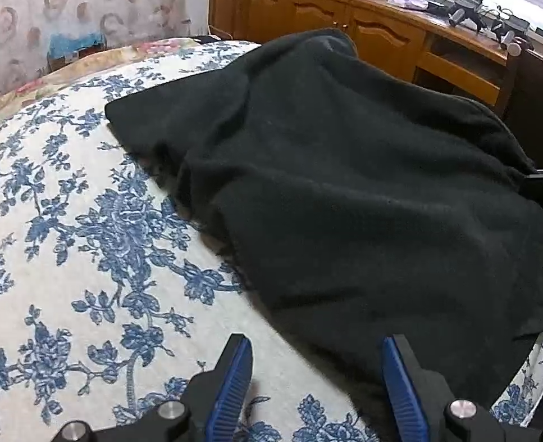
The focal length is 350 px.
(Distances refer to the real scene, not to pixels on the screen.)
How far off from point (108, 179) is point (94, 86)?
0.189m

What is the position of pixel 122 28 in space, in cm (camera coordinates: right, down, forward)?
(-90.6, -113.2, 166.0)

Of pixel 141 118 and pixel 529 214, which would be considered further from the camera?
pixel 141 118

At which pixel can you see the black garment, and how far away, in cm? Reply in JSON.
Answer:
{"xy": [351, 195], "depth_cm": 15.6}

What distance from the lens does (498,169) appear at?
0.697 ft

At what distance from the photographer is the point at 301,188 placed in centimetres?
15.9

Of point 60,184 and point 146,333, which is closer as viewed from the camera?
point 146,333

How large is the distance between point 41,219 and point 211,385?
0.177m

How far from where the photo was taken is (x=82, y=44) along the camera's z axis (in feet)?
4.919

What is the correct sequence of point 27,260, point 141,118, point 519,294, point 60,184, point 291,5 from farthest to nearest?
point 291,5, point 141,118, point 60,184, point 27,260, point 519,294

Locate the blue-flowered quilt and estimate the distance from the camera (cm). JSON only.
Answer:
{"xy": [42, 274], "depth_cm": 16.0}

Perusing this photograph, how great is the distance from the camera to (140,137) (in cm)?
23.4

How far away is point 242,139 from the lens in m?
0.222

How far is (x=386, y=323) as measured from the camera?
128mm

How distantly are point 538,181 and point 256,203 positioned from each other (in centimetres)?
21.3

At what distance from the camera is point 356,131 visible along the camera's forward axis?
22.4cm

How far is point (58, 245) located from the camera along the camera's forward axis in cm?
17.5

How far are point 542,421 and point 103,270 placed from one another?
50.6 cm

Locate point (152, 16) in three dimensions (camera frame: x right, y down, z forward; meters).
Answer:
(-0.753, -1.236, 1.730)
